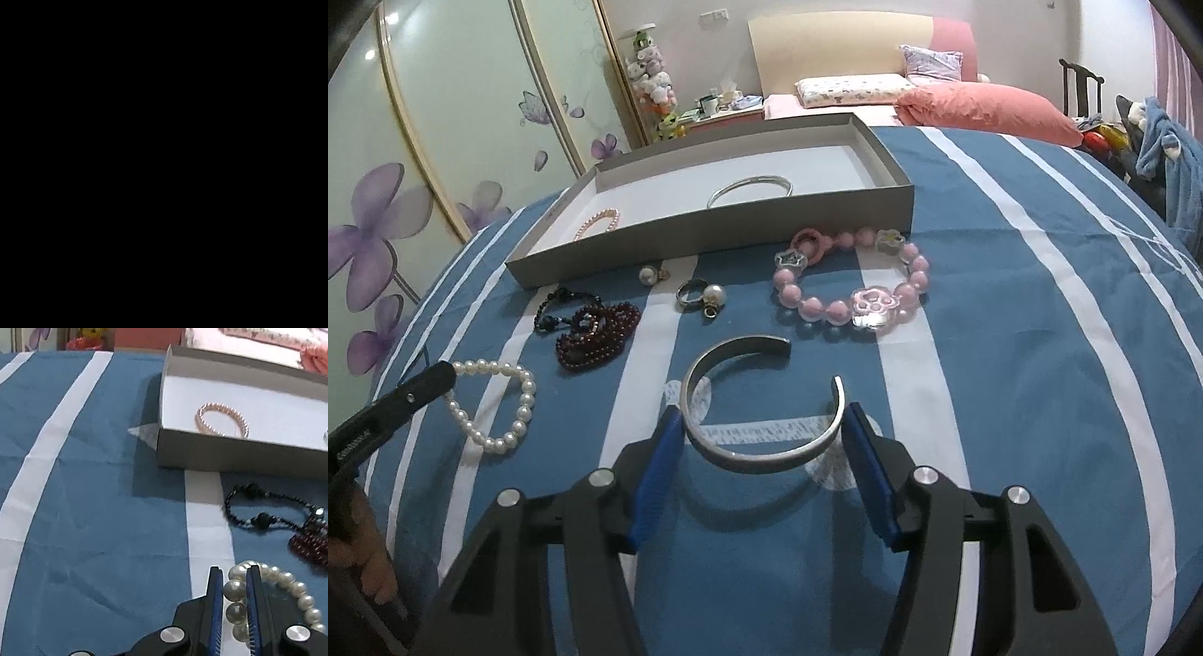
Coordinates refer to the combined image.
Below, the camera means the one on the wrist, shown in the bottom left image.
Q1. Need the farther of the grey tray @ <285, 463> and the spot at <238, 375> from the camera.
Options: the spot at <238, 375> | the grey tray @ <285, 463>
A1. the spot at <238, 375>

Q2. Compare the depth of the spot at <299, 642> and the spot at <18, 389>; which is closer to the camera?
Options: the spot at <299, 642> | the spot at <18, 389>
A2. the spot at <299, 642>

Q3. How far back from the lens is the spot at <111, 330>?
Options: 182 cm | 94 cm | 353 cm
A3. 182 cm

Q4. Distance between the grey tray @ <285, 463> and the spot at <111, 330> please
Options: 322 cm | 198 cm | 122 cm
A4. 198 cm

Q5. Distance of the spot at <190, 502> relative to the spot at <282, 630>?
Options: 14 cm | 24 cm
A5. 14 cm

